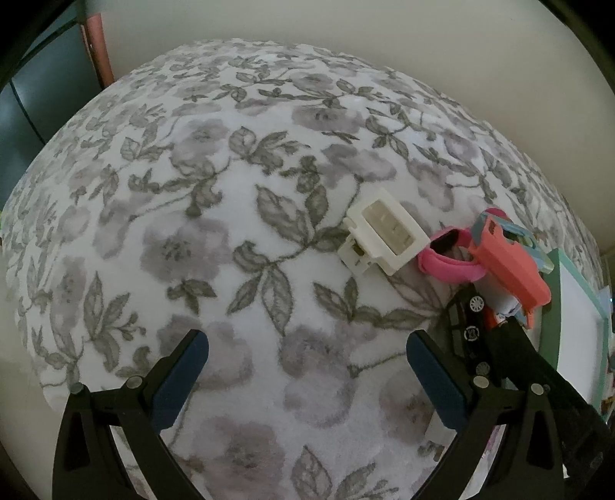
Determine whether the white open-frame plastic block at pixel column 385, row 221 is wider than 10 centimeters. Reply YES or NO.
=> NO
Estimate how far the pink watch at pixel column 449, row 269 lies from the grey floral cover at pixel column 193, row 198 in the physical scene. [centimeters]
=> roughly 19.6 centimeters
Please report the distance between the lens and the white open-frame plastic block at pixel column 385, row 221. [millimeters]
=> roughly 151 millimeters
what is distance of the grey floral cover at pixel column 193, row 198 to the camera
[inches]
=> roughly 6.6 inches
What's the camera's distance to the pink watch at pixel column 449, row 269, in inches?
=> roughly 5.3 inches
